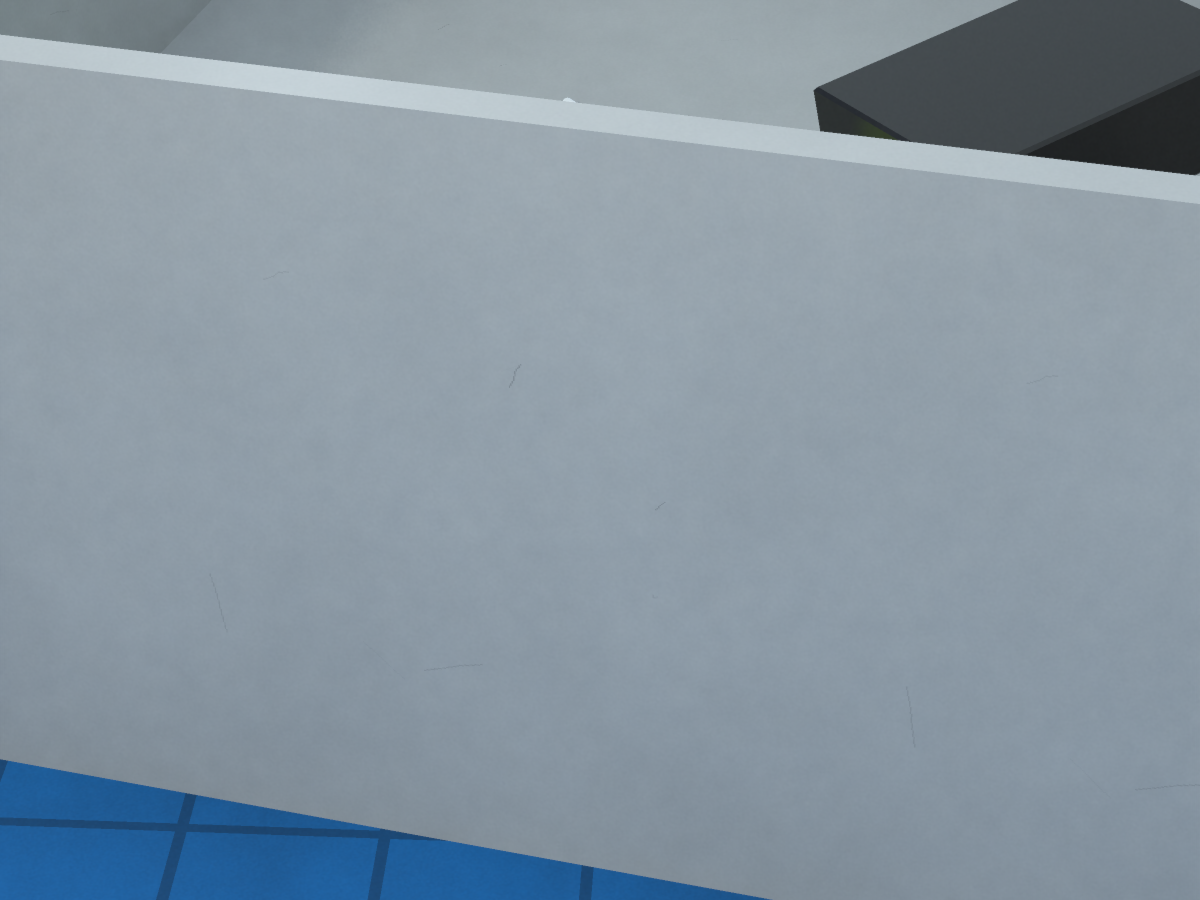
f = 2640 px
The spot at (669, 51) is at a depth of 88.2 cm.
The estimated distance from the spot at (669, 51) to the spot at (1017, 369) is 44.0 cm.
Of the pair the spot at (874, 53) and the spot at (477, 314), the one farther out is the spot at (874, 53).
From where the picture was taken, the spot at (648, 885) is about 54.6 cm away.
